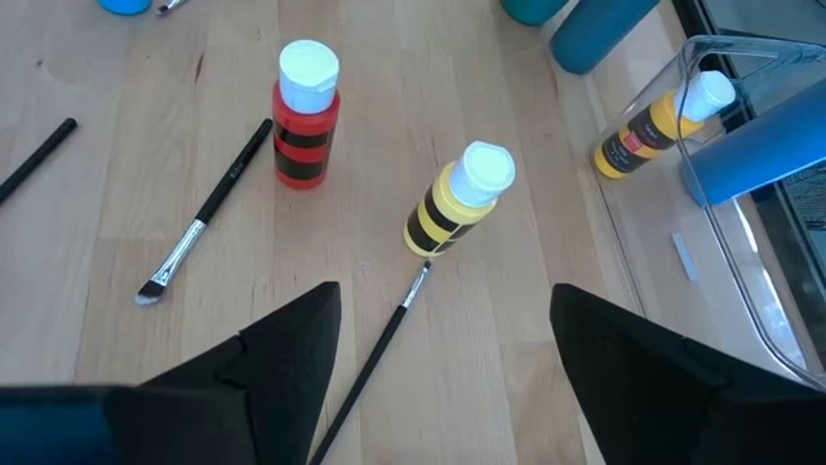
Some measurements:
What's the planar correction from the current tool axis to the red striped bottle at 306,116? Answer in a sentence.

In the end effector's frame, pointing the fingers straight at the red striped bottle at 306,116 calls for a shift of 6.2 cm to the left and 3.5 cm up.

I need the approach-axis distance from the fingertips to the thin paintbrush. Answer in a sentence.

Moving straight along its axis, the tool tip reaches the level of the thin paintbrush after 10.2 cm.

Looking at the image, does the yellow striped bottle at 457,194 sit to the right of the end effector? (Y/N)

Y.

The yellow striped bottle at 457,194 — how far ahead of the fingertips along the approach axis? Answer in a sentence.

The along-axis distance from the fingertips to the yellow striped bottle at 457,194 works out to 10.7 cm.

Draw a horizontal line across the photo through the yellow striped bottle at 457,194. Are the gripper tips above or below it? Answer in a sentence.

In the photo, the gripper tips are below the yellow striped bottle at 457,194.

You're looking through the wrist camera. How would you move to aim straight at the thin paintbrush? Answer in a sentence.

In its own frame, the gripper should go toward the thin paintbrush by 3.6 cm to the left and 10.5 cm down.

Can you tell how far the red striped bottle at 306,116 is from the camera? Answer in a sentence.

From the lens, the red striped bottle at 306,116 is about 20.6 cm away.

